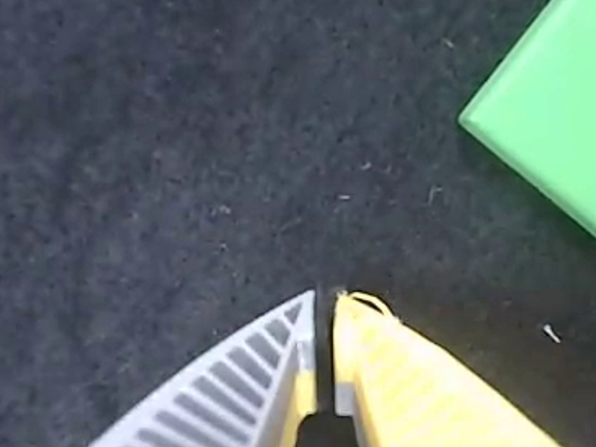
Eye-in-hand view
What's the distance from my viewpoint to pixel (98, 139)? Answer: Looks like 0.126m.
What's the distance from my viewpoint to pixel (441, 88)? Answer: Looks like 0.125m.
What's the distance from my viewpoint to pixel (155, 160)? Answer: Looks like 0.126m.
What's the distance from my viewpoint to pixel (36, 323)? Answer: Looks like 0.130m.
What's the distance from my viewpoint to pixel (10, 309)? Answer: Looks like 0.129m.
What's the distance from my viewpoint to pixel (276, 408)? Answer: Looks like 0.104m.
